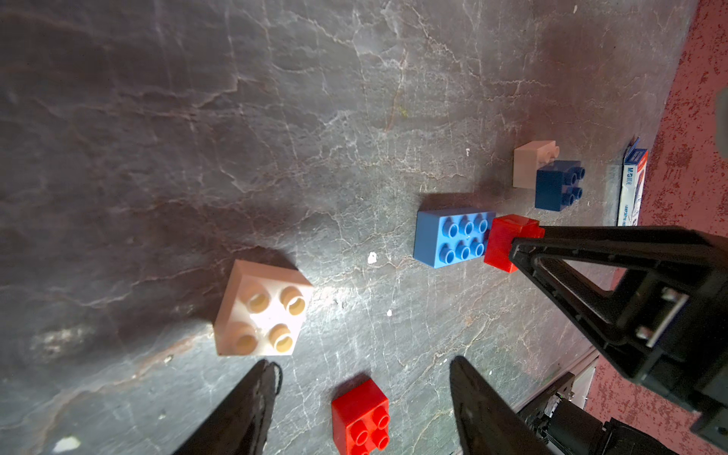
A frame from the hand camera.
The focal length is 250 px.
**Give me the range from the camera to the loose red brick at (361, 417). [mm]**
153 mm

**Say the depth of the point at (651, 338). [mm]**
120 mm

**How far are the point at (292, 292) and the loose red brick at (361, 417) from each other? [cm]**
9.7 cm

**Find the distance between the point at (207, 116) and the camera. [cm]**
9.7 cm

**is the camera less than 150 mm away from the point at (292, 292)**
yes

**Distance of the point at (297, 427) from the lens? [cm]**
15.1 cm

